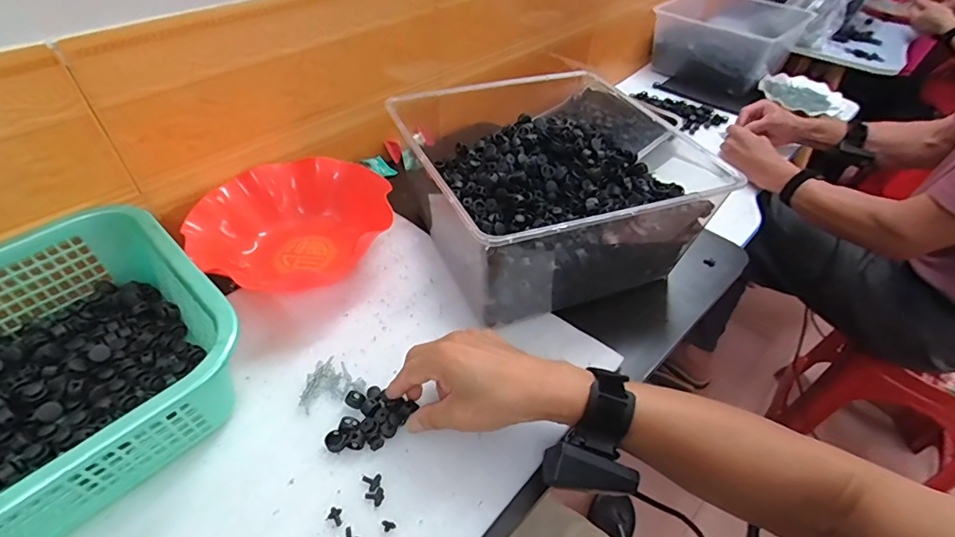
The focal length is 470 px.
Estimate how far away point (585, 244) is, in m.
0.503
